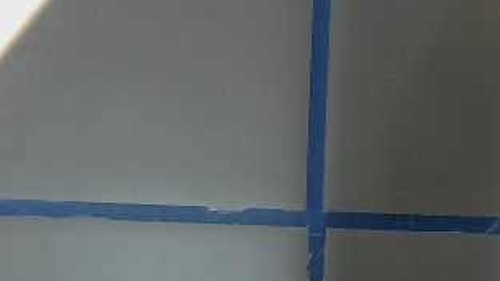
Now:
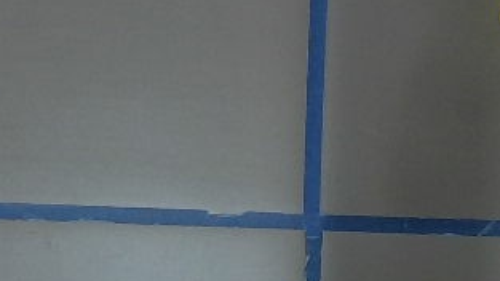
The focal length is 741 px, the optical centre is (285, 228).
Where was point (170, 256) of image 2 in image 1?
[169, 253]
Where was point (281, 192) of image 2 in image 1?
[284, 188]
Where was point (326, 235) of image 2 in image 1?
[329, 232]
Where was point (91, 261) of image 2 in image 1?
[89, 258]
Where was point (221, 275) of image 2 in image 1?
[221, 273]
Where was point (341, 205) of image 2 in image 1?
[344, 201]
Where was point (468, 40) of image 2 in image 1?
[477, 32]
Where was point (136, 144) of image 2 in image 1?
[134, 139]
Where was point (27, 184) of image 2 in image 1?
[23, 180]
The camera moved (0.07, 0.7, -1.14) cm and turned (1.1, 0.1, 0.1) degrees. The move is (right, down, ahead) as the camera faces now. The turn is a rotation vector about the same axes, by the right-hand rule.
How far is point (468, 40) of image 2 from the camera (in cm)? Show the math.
Same point in image 1: (477, 32)
Lens distortion: small
With the camera's turn undone = (477, 32) rotated by (-1.1, -0.1, -0.1) degrees = (474, 47)
Shift in y = 47 - 40 = 7 px, too small to triangulate
Estimated depth: about 42.7 cm
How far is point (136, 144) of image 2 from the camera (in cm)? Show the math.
Same point in image 1: (134, 139)
Lens distortion: small
With the camera's turn undone = (134, 139) rotated by (-1.1, -0.1, -0.1) degrees = (133, 154)
Shift in y = 154 - 144 = 10 px
Pixels from centre = 154 - 228 = -74 px
Depth = (focal length * move down - pixels from centre * move ahead) / shift = (741 * 0.7 - (-74) * (-1.14)) / 10 = (518.7 - 84.36) / 10 = 434.34 / 10 = 43.4 cm
